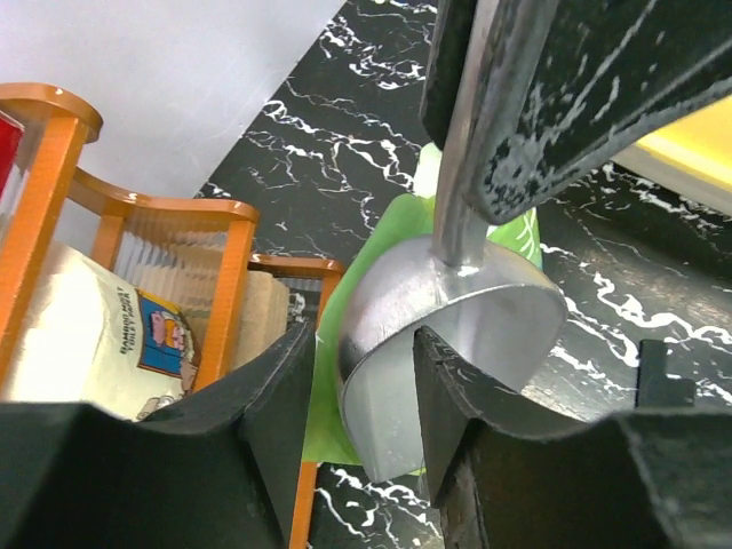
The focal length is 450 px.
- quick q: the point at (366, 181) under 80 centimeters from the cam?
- yes
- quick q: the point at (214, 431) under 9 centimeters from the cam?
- yes
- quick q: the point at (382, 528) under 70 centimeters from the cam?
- yes
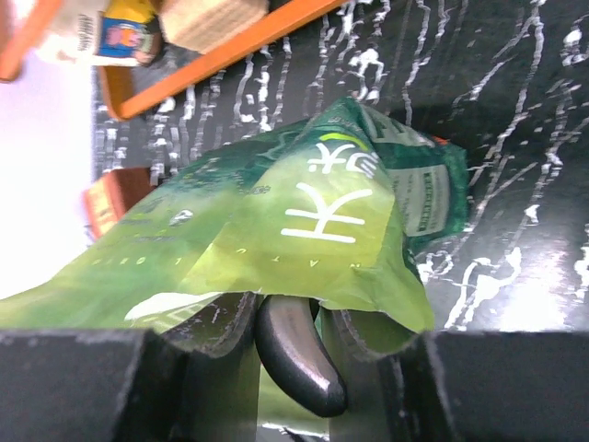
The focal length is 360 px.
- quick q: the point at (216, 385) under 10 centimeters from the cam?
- yes
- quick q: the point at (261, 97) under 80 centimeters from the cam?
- yes
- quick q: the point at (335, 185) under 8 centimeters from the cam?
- no
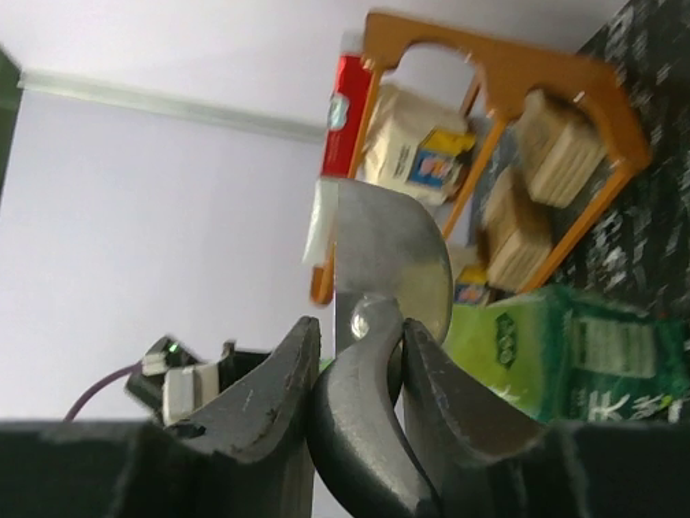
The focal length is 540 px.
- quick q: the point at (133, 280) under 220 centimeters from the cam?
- yes
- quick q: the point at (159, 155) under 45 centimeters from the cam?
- no
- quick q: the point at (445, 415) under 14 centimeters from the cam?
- yes
